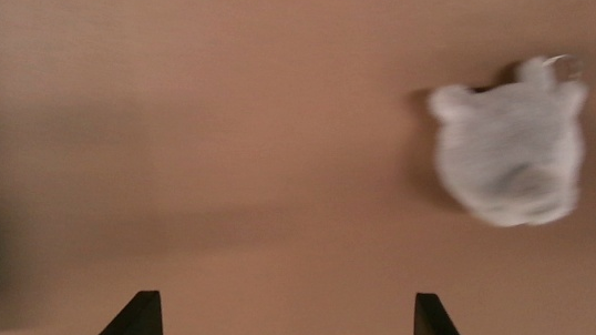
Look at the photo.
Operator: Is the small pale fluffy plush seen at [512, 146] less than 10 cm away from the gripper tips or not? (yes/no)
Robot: No
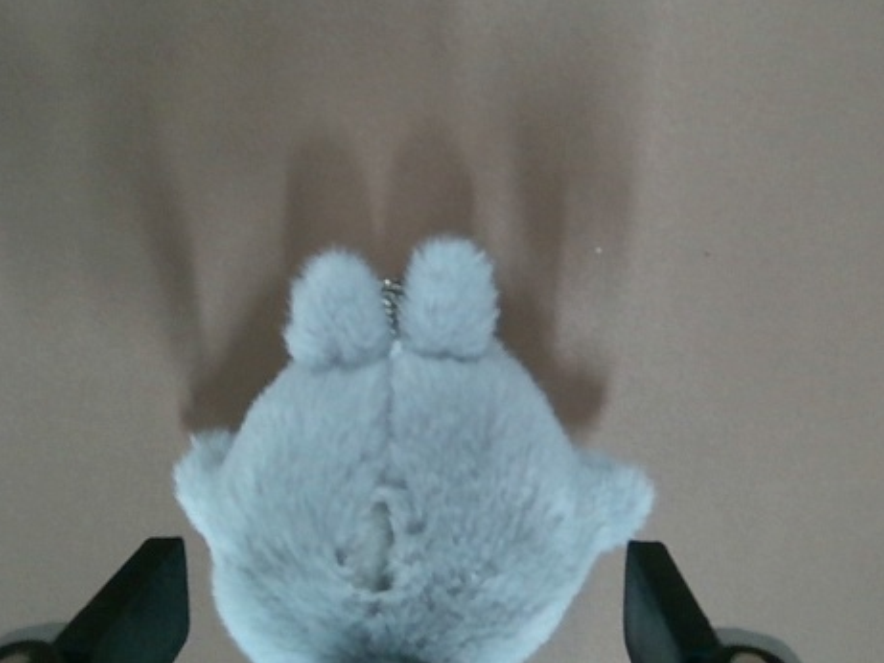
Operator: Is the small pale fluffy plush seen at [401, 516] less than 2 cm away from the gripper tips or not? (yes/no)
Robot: No
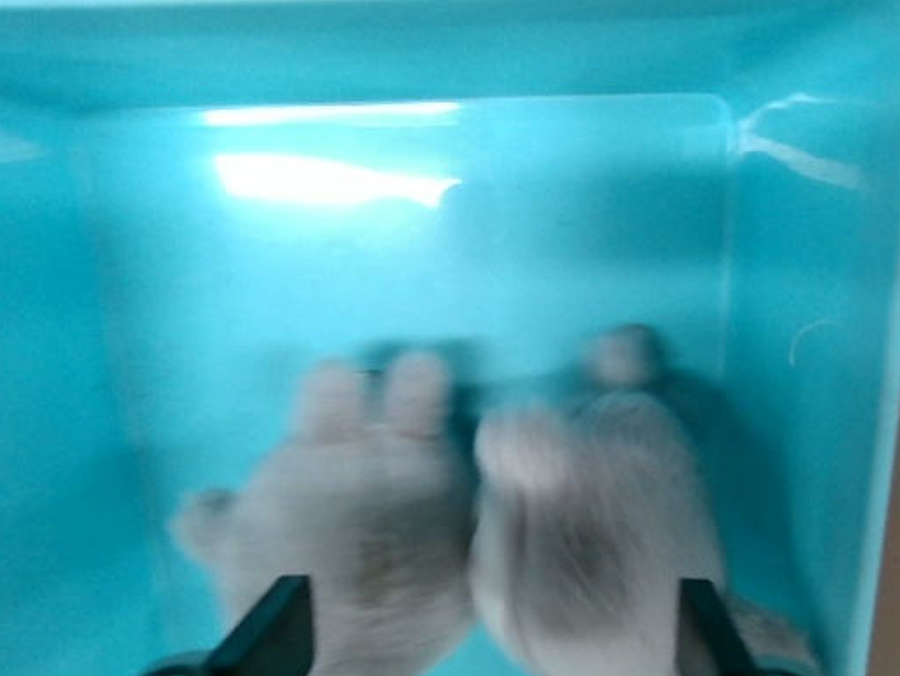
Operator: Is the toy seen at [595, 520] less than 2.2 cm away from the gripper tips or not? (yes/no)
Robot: No
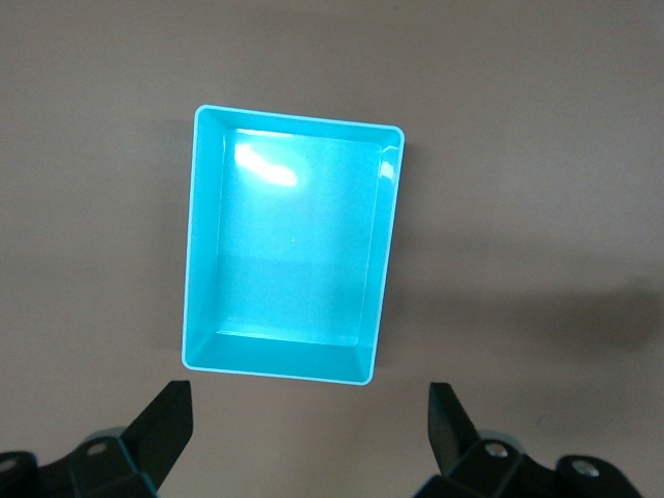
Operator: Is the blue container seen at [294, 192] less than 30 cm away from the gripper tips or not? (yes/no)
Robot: No
